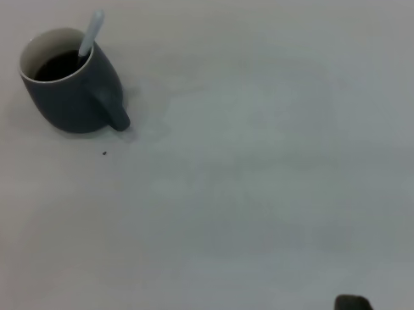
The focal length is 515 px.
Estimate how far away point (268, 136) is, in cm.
58.3
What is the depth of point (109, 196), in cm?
55.7
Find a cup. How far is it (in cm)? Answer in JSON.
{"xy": [70, 97], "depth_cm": 55.0}
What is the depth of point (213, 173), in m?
0.564
